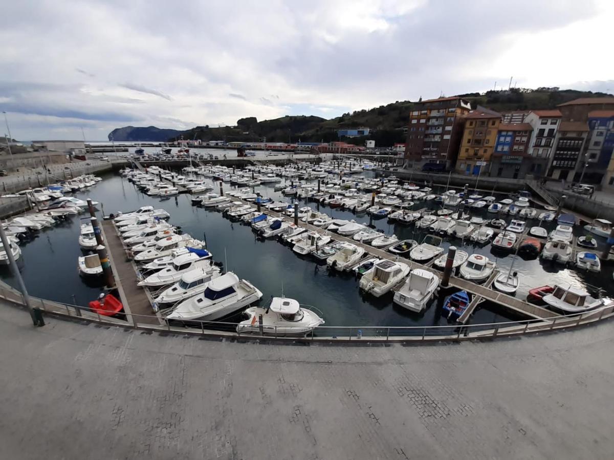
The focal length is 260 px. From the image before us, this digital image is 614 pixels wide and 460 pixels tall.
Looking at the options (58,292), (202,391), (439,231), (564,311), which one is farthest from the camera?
(439,231)

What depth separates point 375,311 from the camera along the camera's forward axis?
21.4 m

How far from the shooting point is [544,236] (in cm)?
3469

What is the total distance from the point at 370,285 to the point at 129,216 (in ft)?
113

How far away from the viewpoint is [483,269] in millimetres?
24516

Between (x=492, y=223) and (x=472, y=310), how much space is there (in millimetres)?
25876

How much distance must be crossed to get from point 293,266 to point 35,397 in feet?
68.7

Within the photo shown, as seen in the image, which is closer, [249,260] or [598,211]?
[249,260]

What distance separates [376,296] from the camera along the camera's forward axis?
22.2 meters

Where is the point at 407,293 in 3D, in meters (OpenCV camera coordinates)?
(8.08, 5.08, 20.92)

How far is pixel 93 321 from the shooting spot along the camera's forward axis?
1247 cm

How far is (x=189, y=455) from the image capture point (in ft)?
23.8

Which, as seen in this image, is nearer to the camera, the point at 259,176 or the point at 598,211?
the point at 598,211

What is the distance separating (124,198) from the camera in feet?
191

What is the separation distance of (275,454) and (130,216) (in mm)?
38975

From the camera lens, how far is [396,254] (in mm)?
28703

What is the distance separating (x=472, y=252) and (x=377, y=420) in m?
30.9

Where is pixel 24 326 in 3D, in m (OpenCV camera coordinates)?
(-12.93, 4.41, 11.91)

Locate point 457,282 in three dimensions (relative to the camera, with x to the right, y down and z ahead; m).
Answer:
(13.43, 4.74, 23.28)

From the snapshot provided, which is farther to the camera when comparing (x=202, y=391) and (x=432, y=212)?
(x=432, y=212)

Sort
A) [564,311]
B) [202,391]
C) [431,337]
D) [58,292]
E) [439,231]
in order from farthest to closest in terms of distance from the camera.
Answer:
1. [439,231]
2. [58,292]
3. [564,311]
4. [431,337]
5. [202,391]

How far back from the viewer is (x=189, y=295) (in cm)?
1934

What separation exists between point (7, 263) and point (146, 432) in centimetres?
3140
